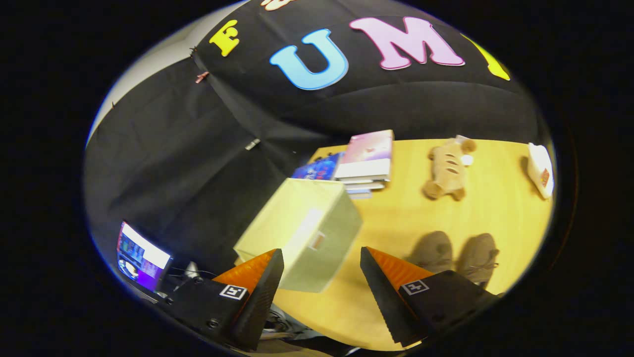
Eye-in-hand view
Determine whether the surface at (330, 275) or the surface at (237, 272) is closer to the camera. Format: JSON
Answer:
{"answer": "surface at (237, 272)"}
Work out how far the surface at (367, 166) is from the camera's viewpoint. Measure in cm. Format: JSON
Answer:
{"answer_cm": 43.4}
Between the surface at (390, 154) and the surface at (342, 248), what's the distance (cm)? Format: JSON
Answer:
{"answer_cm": 31.6}
From the camera's viewpoint, is the surface at (390, 154) closer in than the surface at (342, 248)? Format: JSON
Answer:
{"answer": false}
Estimate how far from the lens the surface at (411, 211) is. Measure in cm. Format: JSON
Answer:
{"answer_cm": 37.3}
The surface at (367, 166) is how far from the surface at (428, 91) (cm)? Format: JSON
Answer:
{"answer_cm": 41.4}
Find the depth of the surface at (428, 91). Measure in cm. Format: JSON
Answer:
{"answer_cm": 39.1}
